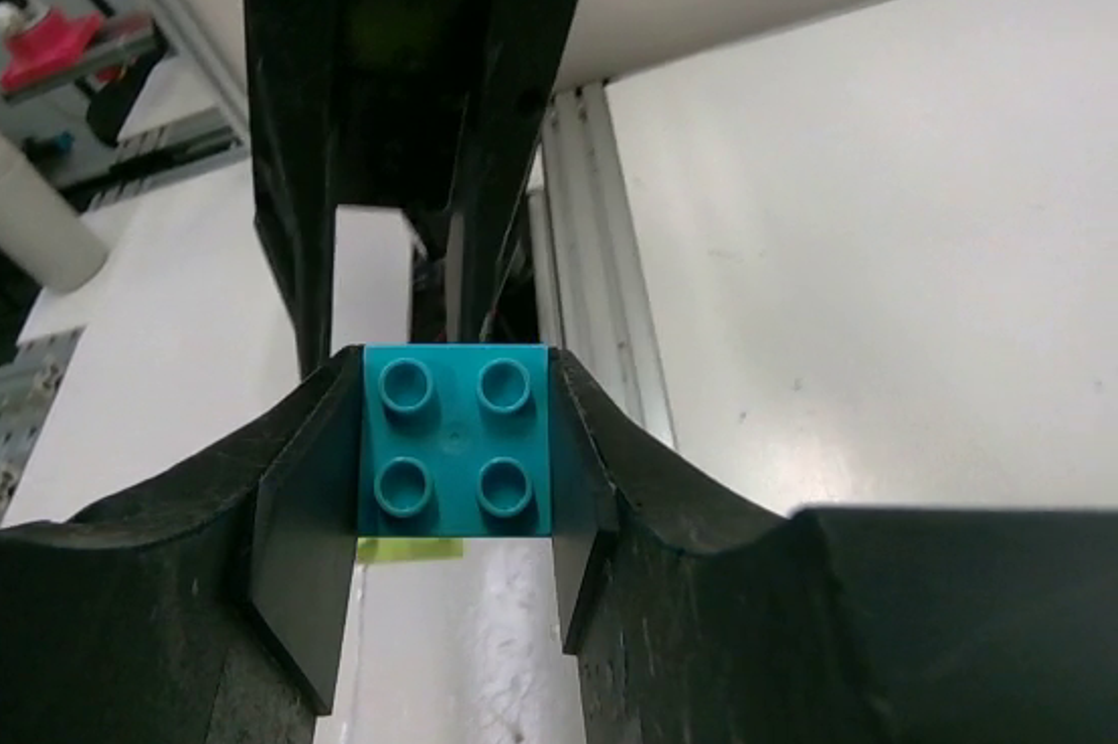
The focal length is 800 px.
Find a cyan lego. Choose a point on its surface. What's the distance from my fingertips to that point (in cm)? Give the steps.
Where the fingertips would meet: at (457, 365), depth ≈ 14.9 cm
Cyan lego: at (455, 466), depth ≈ 12.8 cm
Forward = object depth - fingertip depth = 12.8 - 14.9 = -2.1 cm
Right of the fingertips ≈ 0.0 cm
Down from the fingertips ≈ 1.4 cm
Distance = √(forward² + right² + down²) = √((-2.1)² + 0.0² + 1.4²) = 2.5 cm
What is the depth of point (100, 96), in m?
1.680
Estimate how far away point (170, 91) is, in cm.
116.2
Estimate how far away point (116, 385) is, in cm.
74.5
